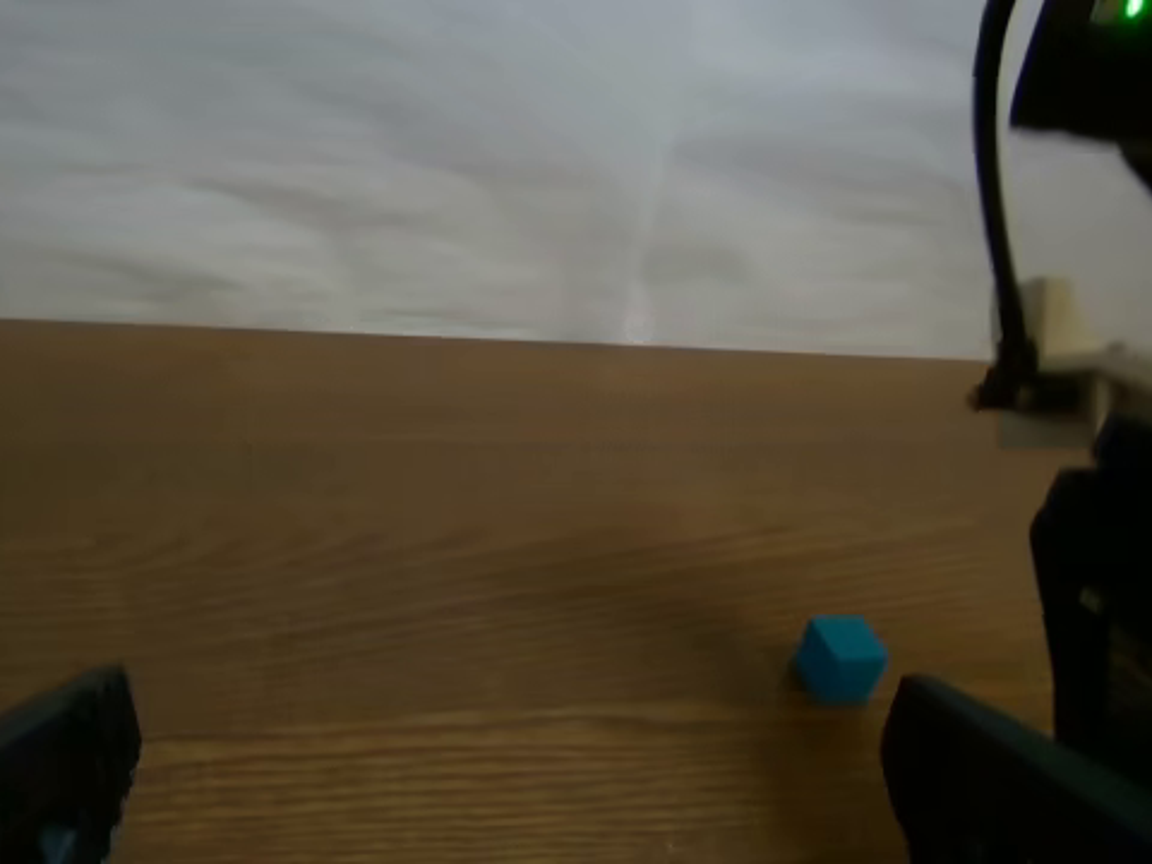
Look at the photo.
### Before the grasp: does the small blue cube located at (838, 656) fit within a 0.8 inches grip aperture?
no

